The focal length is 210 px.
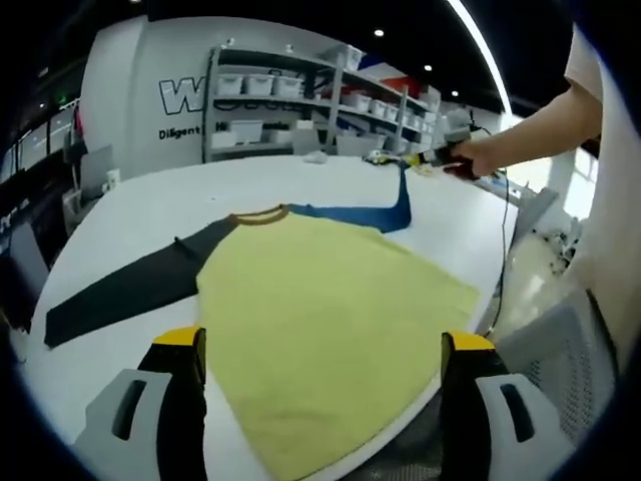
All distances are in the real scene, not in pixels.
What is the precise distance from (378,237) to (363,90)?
147.25 inches

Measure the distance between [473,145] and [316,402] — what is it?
0.473 m

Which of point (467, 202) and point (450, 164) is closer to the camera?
point (450, 164)

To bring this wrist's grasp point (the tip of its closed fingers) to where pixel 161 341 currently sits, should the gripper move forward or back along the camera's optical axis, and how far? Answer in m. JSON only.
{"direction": "back", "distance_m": 0.054}

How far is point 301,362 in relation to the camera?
18.2cm

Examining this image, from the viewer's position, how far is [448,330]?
0.225 metres

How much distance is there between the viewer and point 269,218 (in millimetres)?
427

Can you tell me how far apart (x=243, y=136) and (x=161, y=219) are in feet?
6.883

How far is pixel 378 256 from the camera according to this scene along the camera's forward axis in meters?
0.360

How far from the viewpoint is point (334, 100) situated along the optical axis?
2234 mm

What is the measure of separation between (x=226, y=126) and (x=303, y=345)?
2.774 meters

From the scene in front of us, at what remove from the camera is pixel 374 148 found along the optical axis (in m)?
1.729

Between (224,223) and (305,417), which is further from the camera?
(224,223)

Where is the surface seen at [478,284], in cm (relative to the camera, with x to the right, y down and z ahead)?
(28.4, 8.1, 31.2)

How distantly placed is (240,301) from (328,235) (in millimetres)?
211

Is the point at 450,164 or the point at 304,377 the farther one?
the point at 450,164

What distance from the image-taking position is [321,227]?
0.424m

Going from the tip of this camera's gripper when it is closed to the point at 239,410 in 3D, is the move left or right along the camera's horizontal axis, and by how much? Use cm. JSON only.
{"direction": "left", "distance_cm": 7.0}

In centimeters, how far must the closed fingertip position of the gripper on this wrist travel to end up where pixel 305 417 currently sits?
10.0

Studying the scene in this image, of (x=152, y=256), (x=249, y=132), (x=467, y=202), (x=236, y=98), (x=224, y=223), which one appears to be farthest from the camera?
(x=249, y=132)

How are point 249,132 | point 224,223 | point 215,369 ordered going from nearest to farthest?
point 215,369 < point 224,223 < point 249,132

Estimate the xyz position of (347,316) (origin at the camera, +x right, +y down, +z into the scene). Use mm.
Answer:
(27, 90, 240)

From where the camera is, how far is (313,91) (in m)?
2.619

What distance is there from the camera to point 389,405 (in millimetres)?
145

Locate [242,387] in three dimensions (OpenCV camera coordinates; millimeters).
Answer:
(-73, 132, 147)

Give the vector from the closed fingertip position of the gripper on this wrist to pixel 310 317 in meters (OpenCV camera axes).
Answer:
(-0.013, 0.038, 0.109)

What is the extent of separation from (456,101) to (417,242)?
6.372 metres
